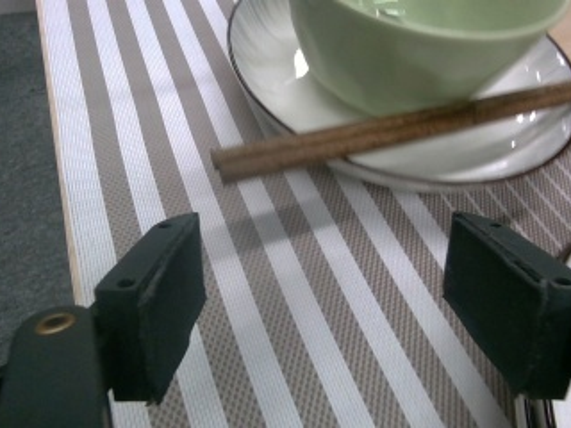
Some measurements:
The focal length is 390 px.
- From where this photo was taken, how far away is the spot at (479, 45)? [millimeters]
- approx. 134 mm
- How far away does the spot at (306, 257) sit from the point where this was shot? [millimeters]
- approx. 163 mm
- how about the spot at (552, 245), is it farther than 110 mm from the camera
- yep
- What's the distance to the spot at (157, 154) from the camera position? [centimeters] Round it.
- approx. 18 cm
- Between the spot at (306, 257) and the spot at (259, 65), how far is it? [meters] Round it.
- approx. 0.11 m
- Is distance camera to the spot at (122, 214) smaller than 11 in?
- yep
